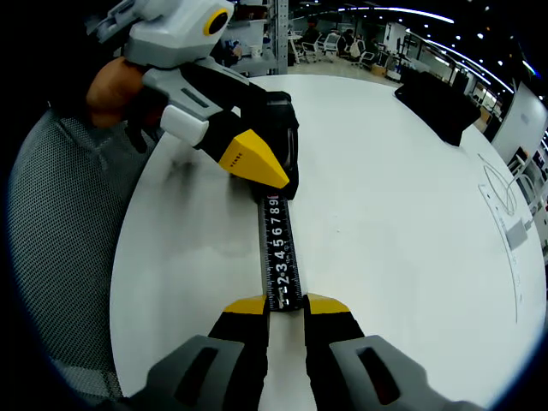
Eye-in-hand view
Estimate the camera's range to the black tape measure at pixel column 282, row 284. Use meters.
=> 0.116 meters.
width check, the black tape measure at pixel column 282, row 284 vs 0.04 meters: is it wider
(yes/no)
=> No.
